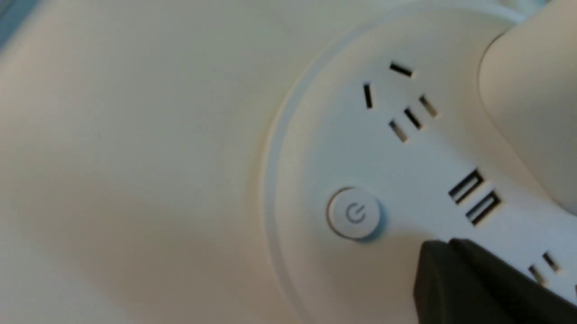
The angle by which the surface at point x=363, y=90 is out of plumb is 88 degrees.
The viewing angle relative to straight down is 8 degrees.
